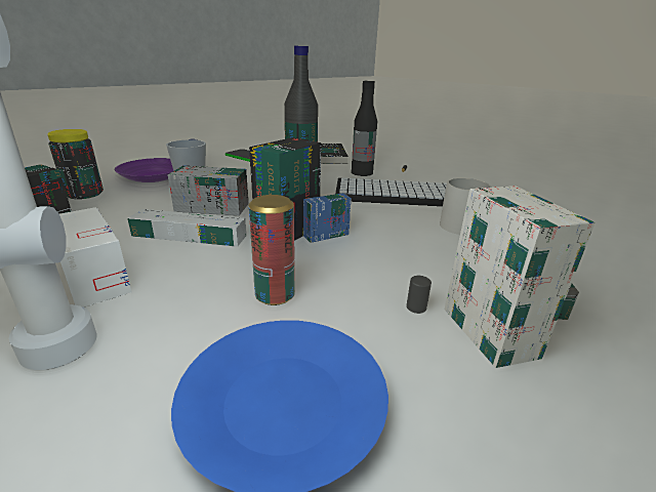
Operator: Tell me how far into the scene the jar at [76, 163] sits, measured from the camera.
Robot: 757 millimetres
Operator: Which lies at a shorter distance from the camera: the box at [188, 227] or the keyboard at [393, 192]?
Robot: The box
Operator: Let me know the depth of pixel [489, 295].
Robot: 396 millimetres
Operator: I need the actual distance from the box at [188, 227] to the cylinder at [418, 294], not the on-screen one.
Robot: 387 millimetres
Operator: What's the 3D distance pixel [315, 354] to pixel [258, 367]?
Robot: 60 millimetres
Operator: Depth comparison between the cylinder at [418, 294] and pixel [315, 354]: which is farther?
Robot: The cylinder at [418, 294]
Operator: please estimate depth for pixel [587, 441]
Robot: 325 millimetres
